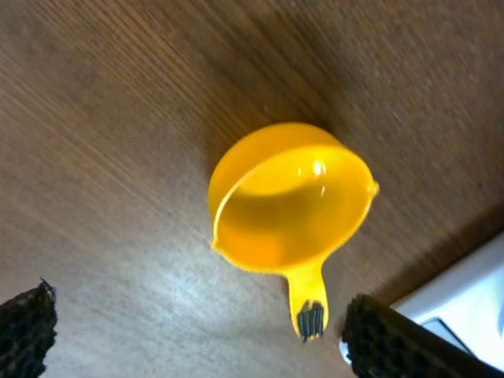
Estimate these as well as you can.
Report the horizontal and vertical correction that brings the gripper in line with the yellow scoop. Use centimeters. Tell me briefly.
Just 4.0 cm to the right and 0.4 cm up.
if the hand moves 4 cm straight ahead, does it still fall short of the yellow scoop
yes
